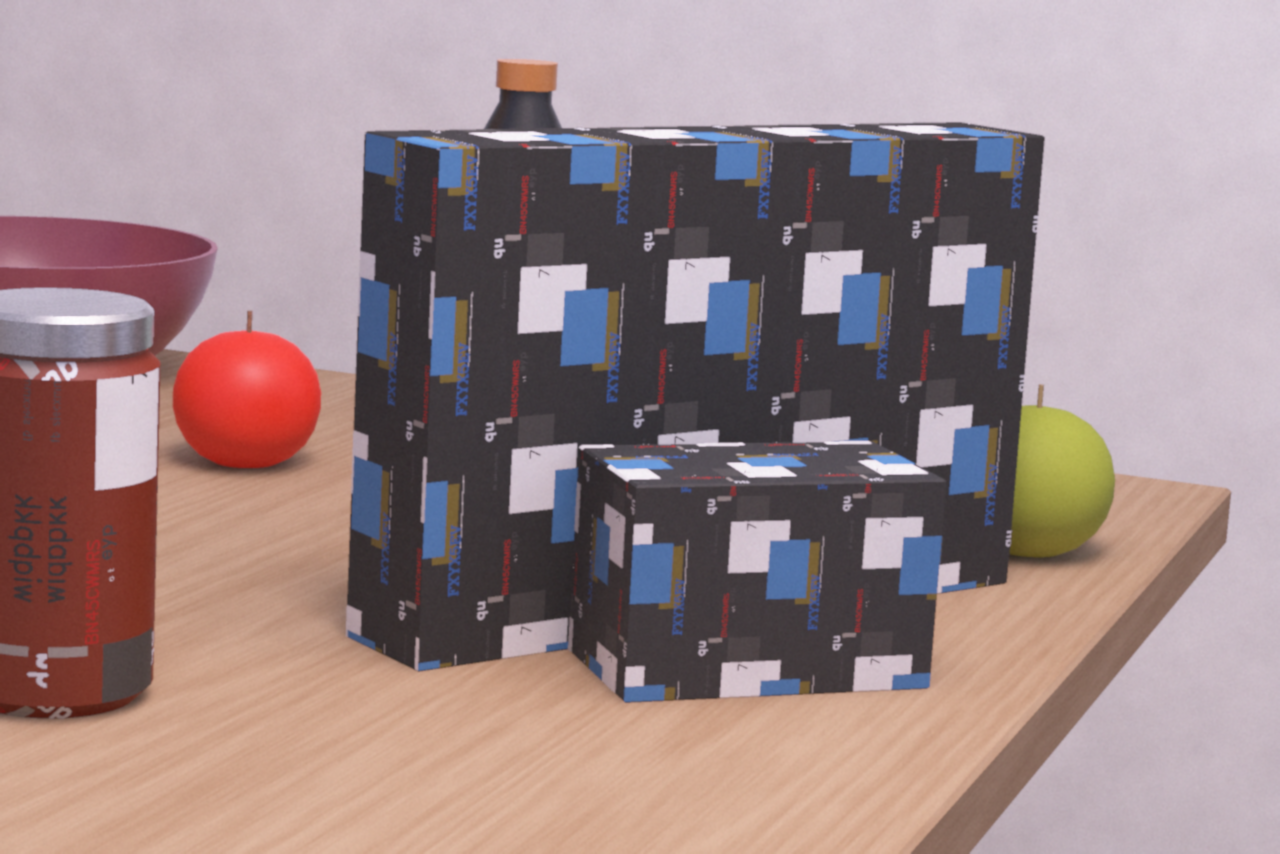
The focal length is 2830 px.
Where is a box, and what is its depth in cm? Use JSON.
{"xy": [666, 340], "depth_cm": 105.8}
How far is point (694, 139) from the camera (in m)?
1.057
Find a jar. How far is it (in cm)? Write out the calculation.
Position in the image: (77, 501)
Edges: (80, 289), (80, 716)
Apparent span = 716 - 289 = 427 px
Real span ~ 14.3 cm
Distance = focal length * real span / apparent span = 2830 * 14.3 / 427 = 94.8 cm
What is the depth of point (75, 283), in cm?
142.1
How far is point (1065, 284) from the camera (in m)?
1.757
